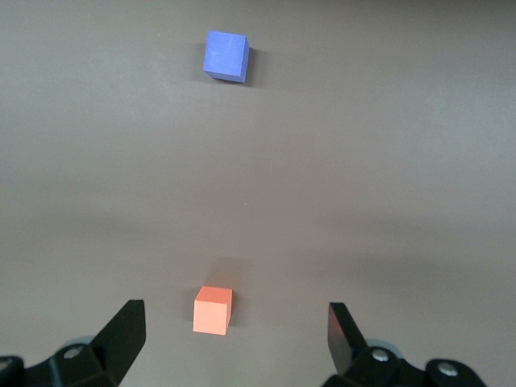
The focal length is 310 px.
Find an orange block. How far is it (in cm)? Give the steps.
Position in the image: (212, 305)
Opposite edges: (209, 333), (214, 287)
Span in the image = √((214 − 209)² + (333 − 287)²) = 46 px
Physical span ≈ 8.3 cm
Depth = focal length × physical span / span in the image = 310 × 8.3 / 46 = 55.9 cm
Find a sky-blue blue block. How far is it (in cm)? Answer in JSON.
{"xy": [226, 56], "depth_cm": 48.0}
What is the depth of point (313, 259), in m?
0.598
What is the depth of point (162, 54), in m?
0.545
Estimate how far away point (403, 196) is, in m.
0.566
